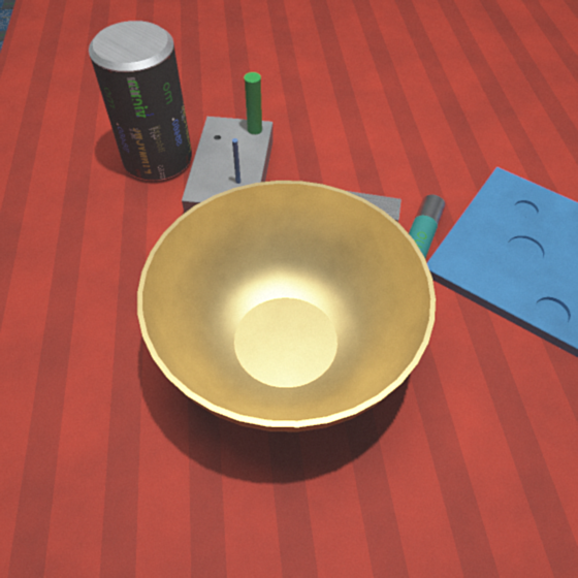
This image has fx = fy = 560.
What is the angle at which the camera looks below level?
55 deg
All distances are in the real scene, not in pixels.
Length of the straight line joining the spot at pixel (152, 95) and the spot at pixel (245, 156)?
0.098 metres
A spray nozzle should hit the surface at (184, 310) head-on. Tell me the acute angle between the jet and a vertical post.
53 deg
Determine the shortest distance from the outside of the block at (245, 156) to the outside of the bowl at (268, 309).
0.038 metres
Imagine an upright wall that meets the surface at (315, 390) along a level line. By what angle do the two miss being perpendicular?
17 deg
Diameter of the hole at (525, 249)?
0.030 metres
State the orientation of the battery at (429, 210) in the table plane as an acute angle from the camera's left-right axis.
66 deg
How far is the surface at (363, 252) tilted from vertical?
30 deg
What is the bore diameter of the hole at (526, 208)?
0.021 metres
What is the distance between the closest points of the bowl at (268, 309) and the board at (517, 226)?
0.055 metres
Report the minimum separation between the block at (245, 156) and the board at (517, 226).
0.147 metres
